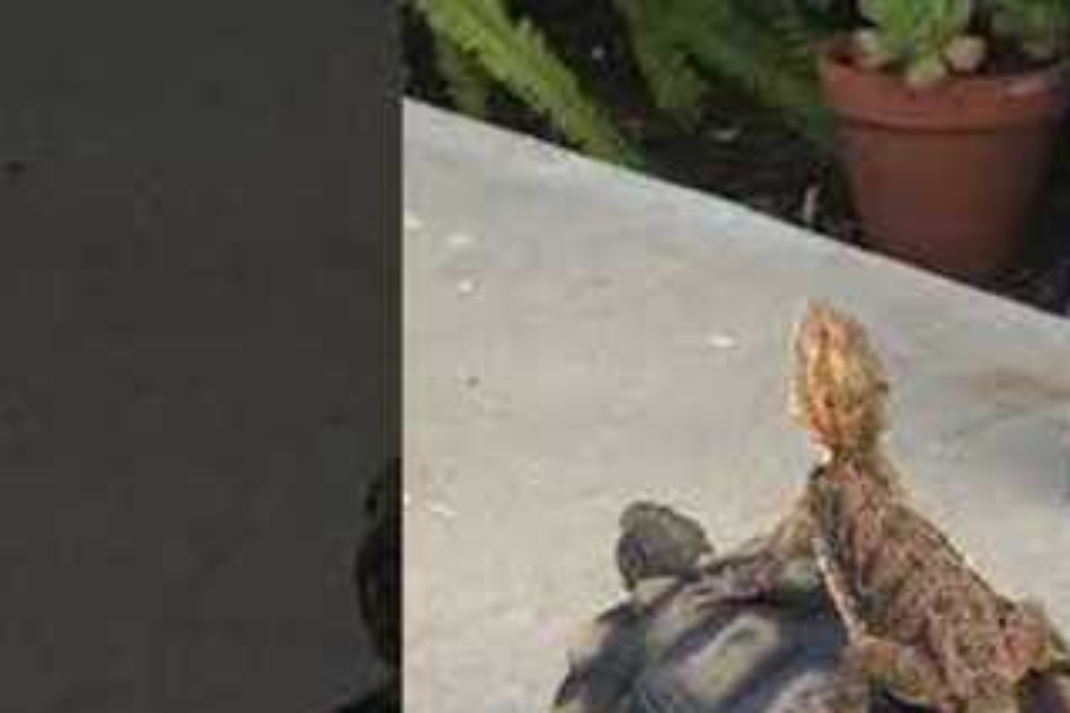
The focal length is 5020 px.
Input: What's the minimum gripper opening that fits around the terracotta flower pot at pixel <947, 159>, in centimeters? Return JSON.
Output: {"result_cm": 16.1}
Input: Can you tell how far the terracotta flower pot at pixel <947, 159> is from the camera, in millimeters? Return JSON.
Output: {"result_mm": 3454}
